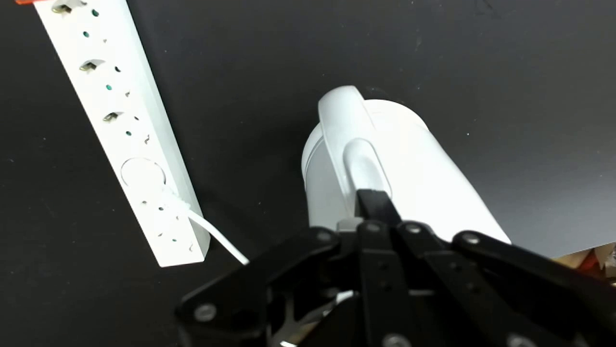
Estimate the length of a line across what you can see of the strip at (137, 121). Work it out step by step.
Real size ≈ 6.0 cm
Edges: (99, 140), (164, 109)
Apparent size = √((164 - 99)² + (140 - 109)²) = 72 px
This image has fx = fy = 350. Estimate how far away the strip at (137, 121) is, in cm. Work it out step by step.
Depth = focal length · real size / apparent size = 350 · 6.0 / 72 = 29.2 cm
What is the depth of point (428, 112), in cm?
34.2
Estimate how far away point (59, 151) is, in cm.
34.5
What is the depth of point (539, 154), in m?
0.374
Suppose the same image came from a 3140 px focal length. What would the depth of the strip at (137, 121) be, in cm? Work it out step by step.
Depth = focal length · real size / apparent size = 3140 · 6.0 / 72 = 261.7 cm
